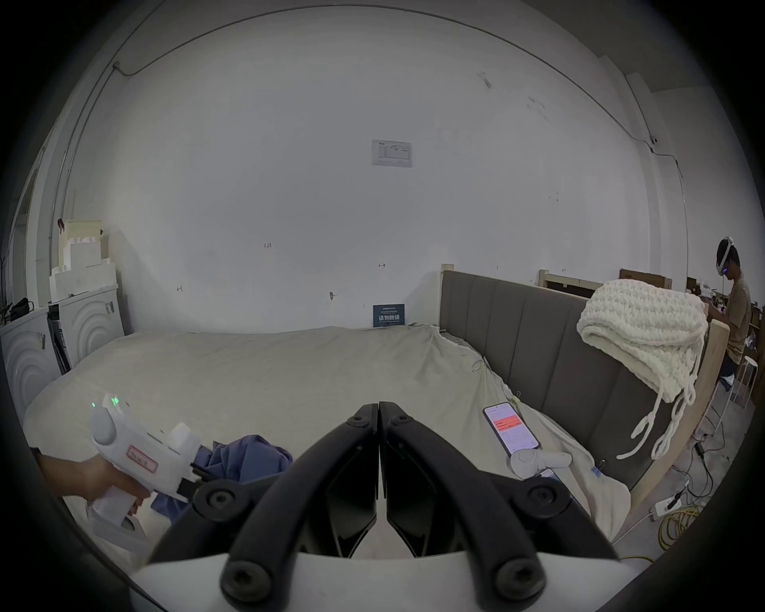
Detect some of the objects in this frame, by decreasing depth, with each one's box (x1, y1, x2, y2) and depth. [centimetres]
- dark blue sign: [373, 304, 404, 327], 125.8 cm
- white paper notice: [372, 140, 412, 168], 106.8 cm
- smartphone: [483, 402, 539, 455], 39.8 cm
- white handheld controller: [510, 449, 572, 479], 30.6 cm

